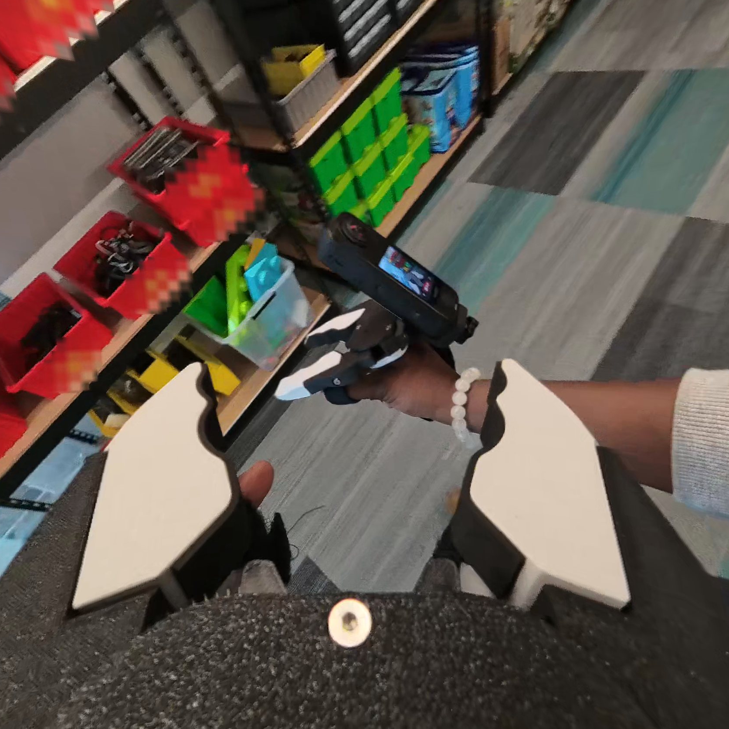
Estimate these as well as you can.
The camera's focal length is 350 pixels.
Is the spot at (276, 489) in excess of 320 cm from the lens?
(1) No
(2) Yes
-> 1
